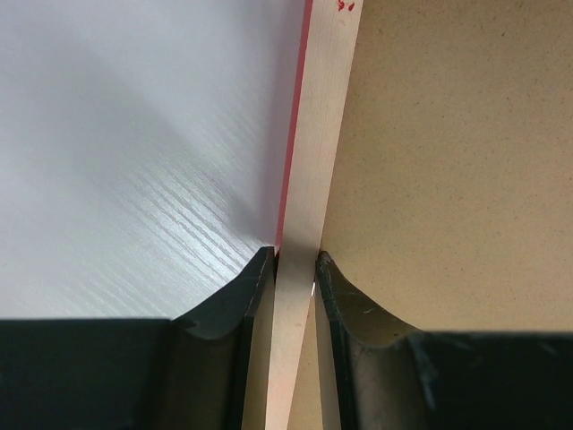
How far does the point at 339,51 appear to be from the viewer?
11.6 cm

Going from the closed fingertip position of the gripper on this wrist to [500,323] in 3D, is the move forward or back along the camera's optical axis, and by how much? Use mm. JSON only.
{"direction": "forward", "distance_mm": 31}

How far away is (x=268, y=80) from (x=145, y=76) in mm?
44

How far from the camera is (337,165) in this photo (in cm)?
13.9

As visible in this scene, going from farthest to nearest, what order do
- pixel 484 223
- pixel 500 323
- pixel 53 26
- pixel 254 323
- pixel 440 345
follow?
1. pixel 500 323
2. pixel 484 223
3. pixel 53 26
4. pixel 254 323
5. pixel 440 345

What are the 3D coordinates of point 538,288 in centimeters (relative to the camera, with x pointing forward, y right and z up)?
(17.2, 12.6, -3.6)

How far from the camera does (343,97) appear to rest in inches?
4.80

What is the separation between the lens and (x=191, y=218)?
147 mm

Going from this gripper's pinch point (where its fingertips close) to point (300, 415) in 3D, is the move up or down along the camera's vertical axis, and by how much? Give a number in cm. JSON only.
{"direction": "down", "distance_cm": 8.9}

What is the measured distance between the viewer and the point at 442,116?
0.443ft

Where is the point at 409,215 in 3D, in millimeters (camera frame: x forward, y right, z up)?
(152, 53, 0)

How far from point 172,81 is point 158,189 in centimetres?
4.3

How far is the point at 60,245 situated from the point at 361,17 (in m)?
0.150

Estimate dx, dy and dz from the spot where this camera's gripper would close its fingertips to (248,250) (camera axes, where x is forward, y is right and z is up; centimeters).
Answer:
(0.5, -1.9, 0.4)

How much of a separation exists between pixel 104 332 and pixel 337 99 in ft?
0.357

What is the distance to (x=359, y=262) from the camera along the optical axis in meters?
0.159

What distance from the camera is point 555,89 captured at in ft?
0.436

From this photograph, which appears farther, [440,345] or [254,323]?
[254,323]

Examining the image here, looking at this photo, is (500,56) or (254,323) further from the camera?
(500,56)

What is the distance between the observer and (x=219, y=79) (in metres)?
0.126

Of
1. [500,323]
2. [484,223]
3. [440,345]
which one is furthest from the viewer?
[500,323]

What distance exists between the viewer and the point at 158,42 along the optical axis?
120mm

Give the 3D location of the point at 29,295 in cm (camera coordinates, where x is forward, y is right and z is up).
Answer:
(15.6, -11.8, -3.6)

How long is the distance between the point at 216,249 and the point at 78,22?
97mm

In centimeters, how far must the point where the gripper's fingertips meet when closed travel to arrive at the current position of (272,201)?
2.7

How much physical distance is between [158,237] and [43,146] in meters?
0.055

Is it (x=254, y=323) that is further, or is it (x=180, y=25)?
(x=180, y=25)
